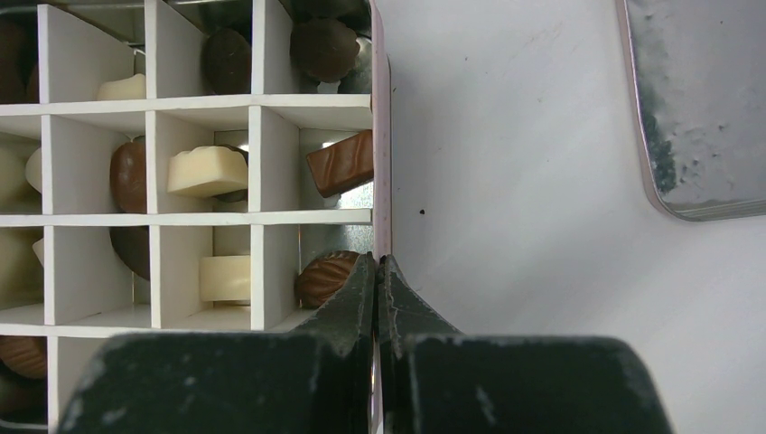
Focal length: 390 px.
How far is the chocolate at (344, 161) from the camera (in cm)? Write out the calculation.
True span ≈ 2.0 cm
Edge pixels: (337, 143), (355, 186)
Apparent span = √((355 - 337)² + (186 - 143)²) = 47 px
Depth = focal length × true span / apparent span = 390 × 2.0 / 47 = 16.6 cm
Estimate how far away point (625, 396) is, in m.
0.03
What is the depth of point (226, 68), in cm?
17.2
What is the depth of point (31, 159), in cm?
17.9
